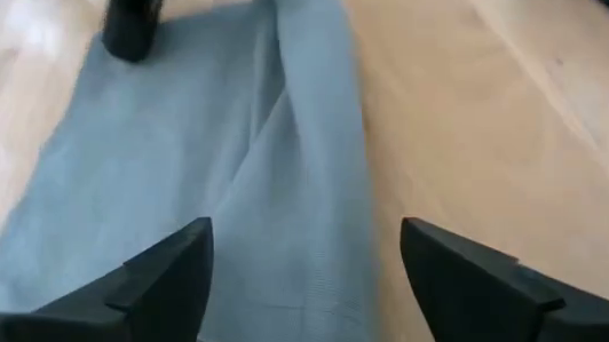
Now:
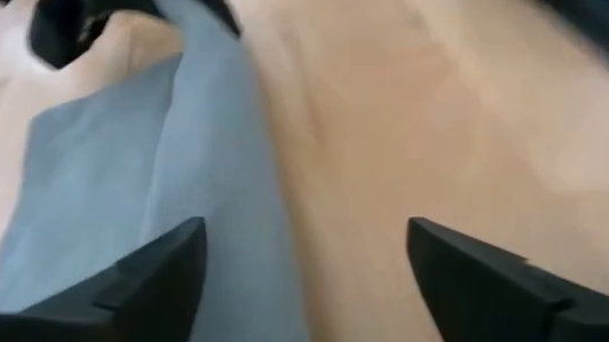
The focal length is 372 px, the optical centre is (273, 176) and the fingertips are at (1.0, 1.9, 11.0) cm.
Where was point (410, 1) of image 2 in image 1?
out of view
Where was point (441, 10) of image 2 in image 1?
[500, 9]
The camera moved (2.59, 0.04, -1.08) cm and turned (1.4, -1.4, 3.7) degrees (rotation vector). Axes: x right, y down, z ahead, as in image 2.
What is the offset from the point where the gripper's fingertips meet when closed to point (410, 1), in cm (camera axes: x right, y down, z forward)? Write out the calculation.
In image 1: out of view, so can't triangulate
Estimated depth ≈ 22.2 cm
Right of the camera ≈ 8.3 cm
Down from the camera ≈ -10.6 cm
From the fingertips = (right, down, depth) - fingertips = (8.3, -10.6, 22.2) - (1.0, 1.9, 11.0) = (7.3, -12.5, 11.2) cm
Would the fingertips close on that exact spot? no
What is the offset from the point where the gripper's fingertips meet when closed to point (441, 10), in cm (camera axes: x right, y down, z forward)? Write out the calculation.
In image 1: (500, 9)
Lens distortion: small
Without the rotation = (500, 9) rotated by (-1.4, 1.4, -3.7) degrees = (499, 3)
Disparity in x = 499 - 441 = 58 px
Pixels from centre = 499 - 273 = 226 px
Depth = (focal length * move right - pixels from centre * move ahead) / disparity = (372 * 2.59 - 226 * (-1.08)) / 58 = (963.48 - (-244.08)) / 58 = 1207.56 / 58 = 20.8 cm
Right of the camera = (x - centre x) * depth / focal length = (441 - 273) * 20.8 / 372 = 9.4 cm
Down from the camera = (y - centre y) * depth / focal length = (10 - 176) * 20.8 / 372 = -9.3 cm
From the fingertips = (right, down, depth) - fingertips = (9.4, -9.3, 20.8) - (1.0, 1.9, 11.0) = (8.4, -11.2, 9.8) cm
Would the fingertips close on that exact spot? no
